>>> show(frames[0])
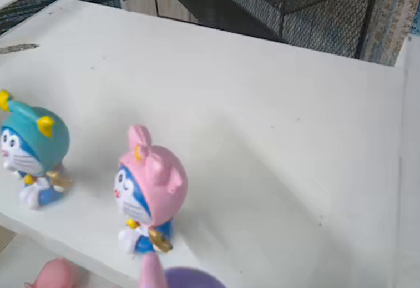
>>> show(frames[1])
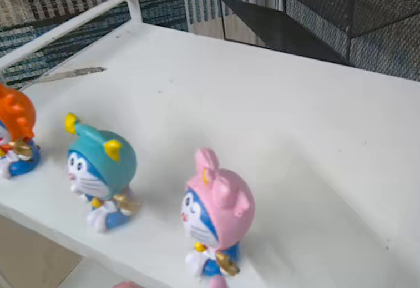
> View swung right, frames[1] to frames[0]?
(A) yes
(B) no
(A)
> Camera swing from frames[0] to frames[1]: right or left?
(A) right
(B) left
(B)
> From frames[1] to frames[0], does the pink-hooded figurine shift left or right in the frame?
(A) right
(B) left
(B)
